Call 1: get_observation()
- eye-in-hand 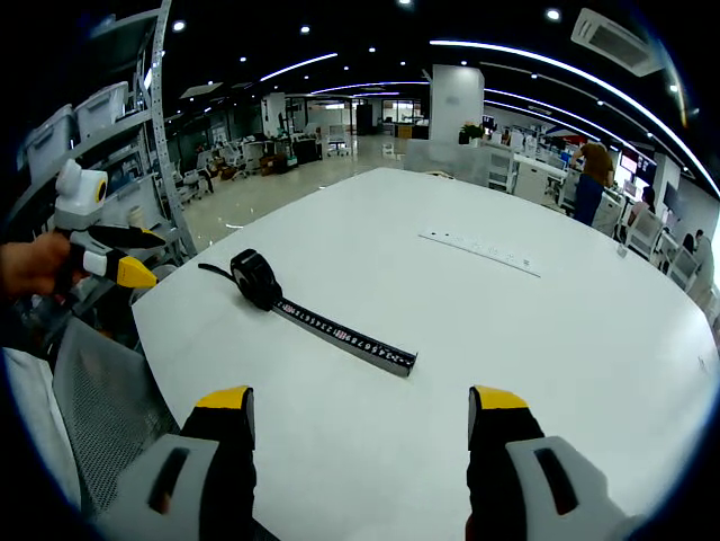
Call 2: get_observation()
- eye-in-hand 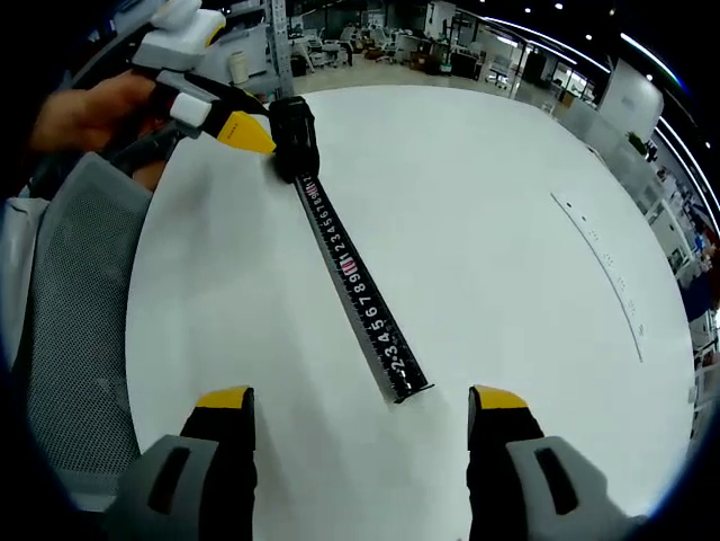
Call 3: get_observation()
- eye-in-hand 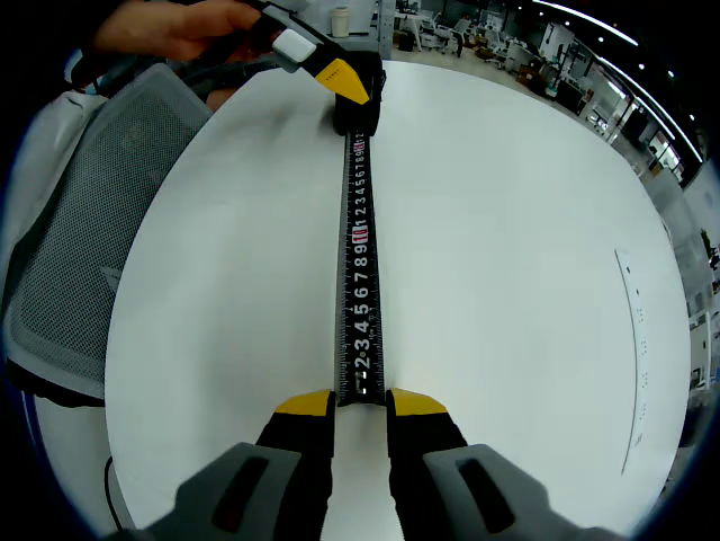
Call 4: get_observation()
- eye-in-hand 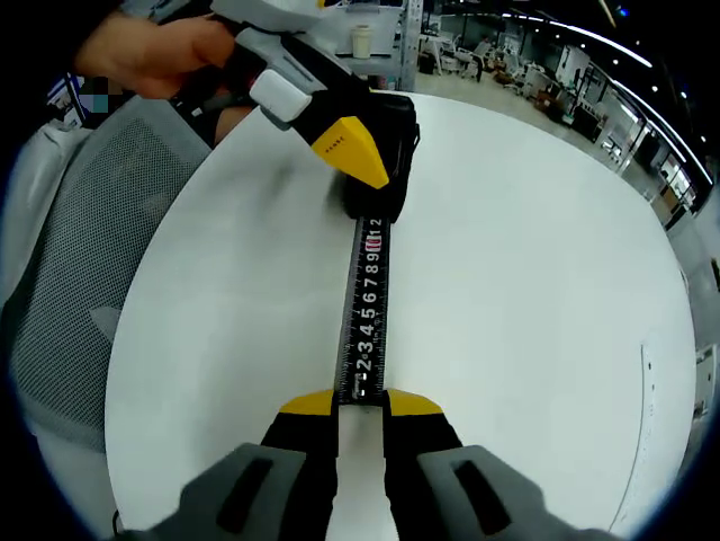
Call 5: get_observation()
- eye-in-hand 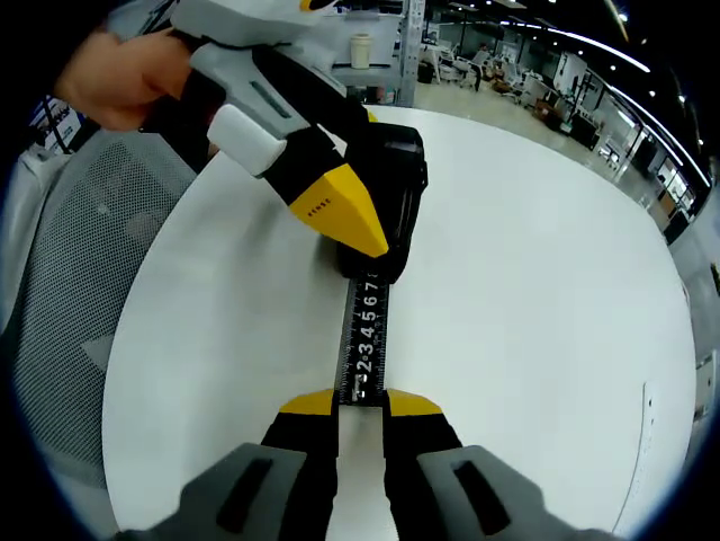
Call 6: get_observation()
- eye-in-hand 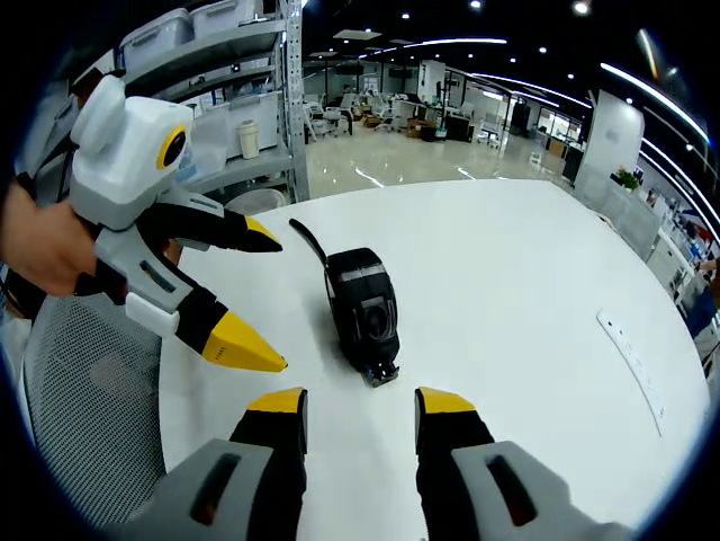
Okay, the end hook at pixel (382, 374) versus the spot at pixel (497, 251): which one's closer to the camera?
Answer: the end hook at pixel (382, 374)
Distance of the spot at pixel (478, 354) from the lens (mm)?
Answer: 213 mm
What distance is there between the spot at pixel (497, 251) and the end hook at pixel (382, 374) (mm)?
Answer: 269 mm
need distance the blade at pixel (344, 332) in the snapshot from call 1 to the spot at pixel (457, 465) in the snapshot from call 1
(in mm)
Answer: 219 mm
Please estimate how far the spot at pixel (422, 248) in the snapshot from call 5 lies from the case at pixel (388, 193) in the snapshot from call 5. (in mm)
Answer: 76 mm
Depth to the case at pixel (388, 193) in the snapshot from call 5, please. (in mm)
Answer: 112 mm
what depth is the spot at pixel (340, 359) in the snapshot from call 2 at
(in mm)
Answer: 156 mm
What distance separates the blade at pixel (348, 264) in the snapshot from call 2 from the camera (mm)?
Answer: 180 mm
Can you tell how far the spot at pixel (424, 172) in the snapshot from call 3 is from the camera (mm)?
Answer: 194 mm
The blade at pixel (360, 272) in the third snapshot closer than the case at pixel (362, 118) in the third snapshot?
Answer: yes
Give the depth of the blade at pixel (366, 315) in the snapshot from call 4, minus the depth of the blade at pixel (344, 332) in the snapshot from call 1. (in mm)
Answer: -180 mm
